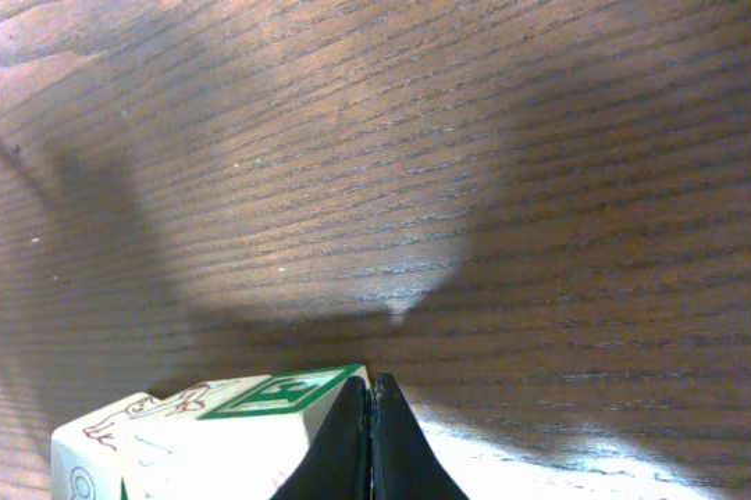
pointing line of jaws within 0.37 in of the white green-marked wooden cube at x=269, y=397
no
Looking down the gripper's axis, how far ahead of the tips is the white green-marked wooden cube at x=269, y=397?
0.2 in
